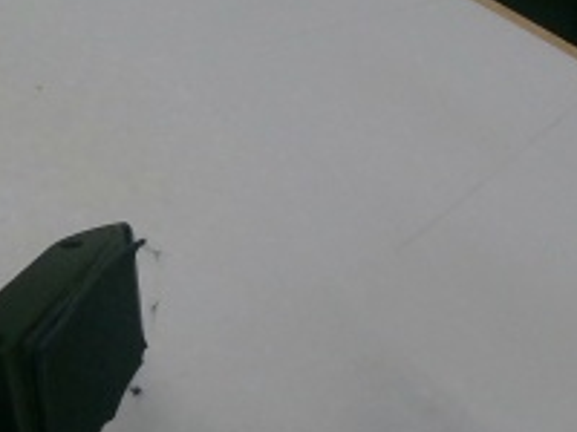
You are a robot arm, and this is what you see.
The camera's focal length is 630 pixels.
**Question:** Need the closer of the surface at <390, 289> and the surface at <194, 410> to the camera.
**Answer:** surface at <194, 410>

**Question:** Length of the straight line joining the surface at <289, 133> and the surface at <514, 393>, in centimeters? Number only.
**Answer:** 12.6

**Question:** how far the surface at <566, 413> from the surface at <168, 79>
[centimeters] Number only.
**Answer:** 18.4

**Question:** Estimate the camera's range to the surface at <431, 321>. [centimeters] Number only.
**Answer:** 18.9

